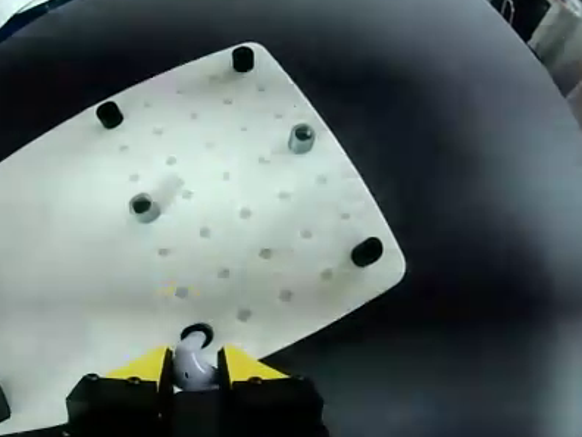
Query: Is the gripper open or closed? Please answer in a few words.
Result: Closed around a small object
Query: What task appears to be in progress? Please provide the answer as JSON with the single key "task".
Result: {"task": "manipulating a small, pale, rounded object at the board with the gripper"}
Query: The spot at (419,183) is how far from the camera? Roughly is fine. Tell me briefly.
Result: It's roughly 6 inches from the lens.
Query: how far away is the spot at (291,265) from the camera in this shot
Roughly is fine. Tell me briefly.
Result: Close to 5 inches.
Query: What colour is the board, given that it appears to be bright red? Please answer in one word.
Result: White
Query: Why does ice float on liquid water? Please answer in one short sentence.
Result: Ice floats because it is less dense than liquid water.
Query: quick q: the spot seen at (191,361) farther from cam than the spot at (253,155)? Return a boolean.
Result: False
